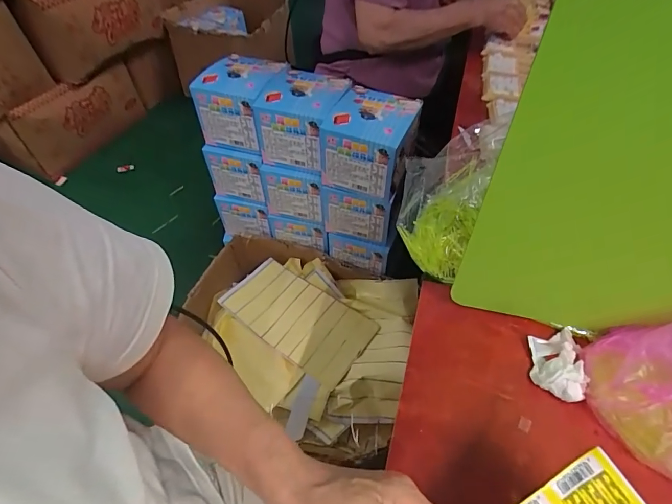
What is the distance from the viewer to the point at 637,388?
329 mm

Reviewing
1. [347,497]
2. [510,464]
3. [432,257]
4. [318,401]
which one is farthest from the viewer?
[318,401]

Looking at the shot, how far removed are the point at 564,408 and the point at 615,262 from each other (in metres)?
0.376

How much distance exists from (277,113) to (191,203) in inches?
38.44

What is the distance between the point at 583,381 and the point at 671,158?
353 millimetres

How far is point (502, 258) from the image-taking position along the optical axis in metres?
0.668

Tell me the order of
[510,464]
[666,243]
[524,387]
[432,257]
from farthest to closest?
[666,243] → [432,257] → [524,387] → [510,464]

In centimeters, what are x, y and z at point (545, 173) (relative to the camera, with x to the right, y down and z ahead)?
(28.8, -10.8, 52.7)

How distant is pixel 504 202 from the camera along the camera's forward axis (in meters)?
0.576

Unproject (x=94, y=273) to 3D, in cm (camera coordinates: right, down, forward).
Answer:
(-14.4, 1.3, 24.7)

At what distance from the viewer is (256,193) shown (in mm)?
950

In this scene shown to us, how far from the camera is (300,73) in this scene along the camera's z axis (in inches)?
34.00

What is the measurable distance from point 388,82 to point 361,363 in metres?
0.693

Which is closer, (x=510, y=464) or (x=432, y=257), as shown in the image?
(x=510, y=464)

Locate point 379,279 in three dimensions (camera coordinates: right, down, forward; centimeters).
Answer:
(10.5, 6.5, 93.8)

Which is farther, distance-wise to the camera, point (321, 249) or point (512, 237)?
point (321, 249)

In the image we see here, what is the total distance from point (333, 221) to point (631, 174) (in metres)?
0.550

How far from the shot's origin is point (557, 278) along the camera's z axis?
2.188 feet

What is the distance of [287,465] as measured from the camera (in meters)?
0.277

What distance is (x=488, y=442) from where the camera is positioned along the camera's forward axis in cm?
35.6

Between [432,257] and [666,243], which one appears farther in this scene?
[666,243]

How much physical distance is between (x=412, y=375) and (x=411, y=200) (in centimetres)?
23.1

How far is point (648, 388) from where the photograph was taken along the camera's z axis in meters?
0.323
